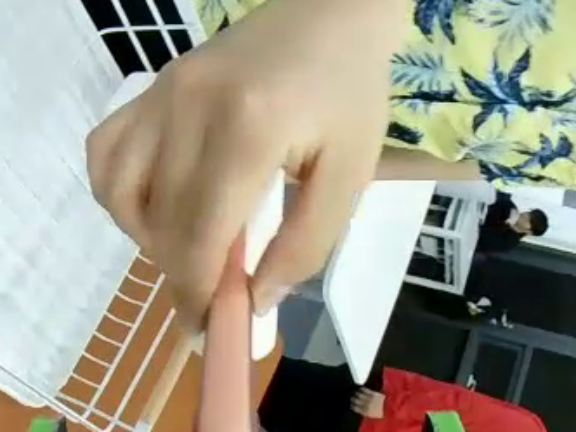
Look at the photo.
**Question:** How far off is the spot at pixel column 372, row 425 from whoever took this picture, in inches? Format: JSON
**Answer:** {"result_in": 80.8}

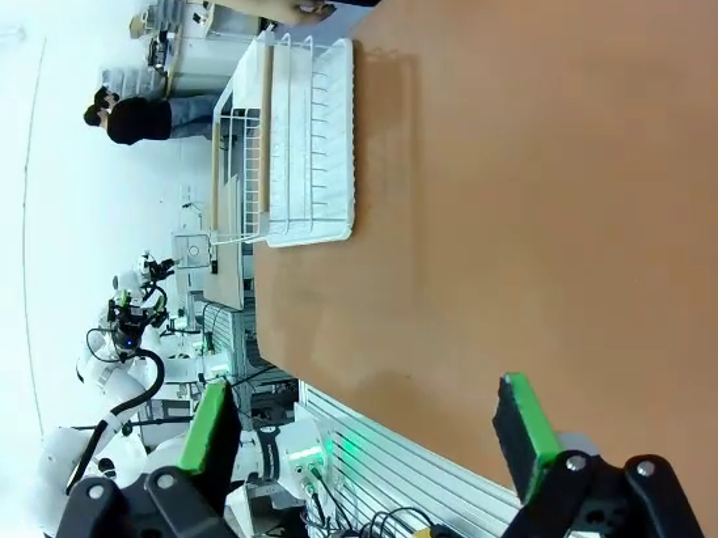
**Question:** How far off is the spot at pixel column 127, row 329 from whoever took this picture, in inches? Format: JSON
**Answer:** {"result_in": 43.4}

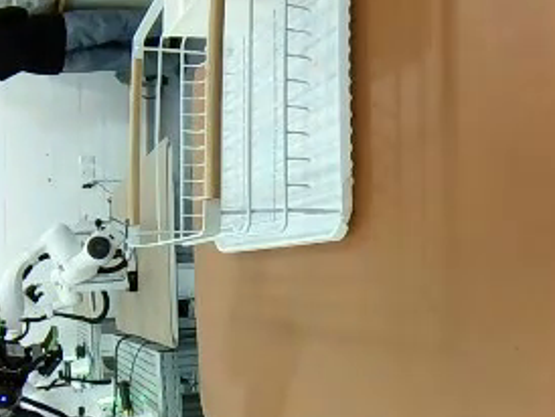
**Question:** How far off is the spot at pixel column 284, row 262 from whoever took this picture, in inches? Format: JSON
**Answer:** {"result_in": 37.5}

